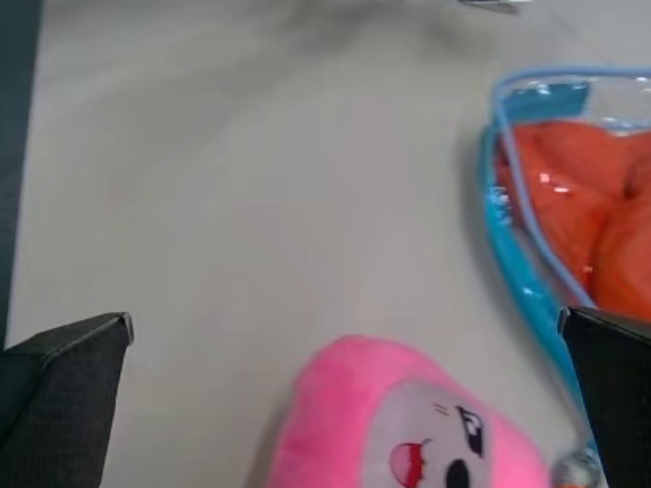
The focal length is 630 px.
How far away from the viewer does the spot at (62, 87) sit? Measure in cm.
38.2 centimeters
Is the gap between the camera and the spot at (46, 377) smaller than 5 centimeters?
nope
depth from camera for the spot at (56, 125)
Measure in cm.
35.6 centimeters
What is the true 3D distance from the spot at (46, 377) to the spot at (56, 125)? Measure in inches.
12.6 inches
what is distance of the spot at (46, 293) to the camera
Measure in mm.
275 millimeters
